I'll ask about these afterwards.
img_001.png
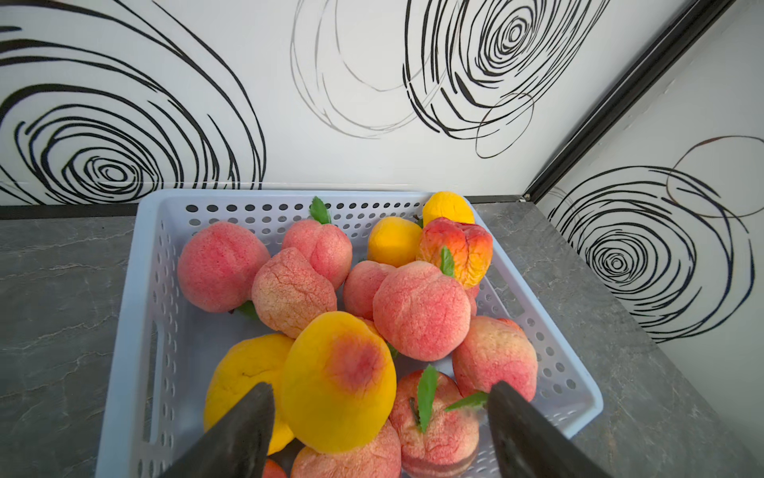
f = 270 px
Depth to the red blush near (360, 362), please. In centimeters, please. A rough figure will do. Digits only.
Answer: 15
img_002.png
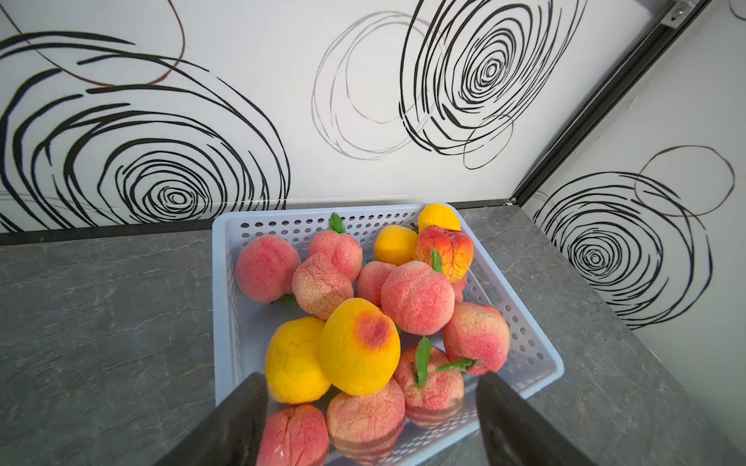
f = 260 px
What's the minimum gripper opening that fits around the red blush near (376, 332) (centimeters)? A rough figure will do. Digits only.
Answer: 3
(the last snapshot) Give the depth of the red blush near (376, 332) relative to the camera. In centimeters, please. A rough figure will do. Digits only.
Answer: 21
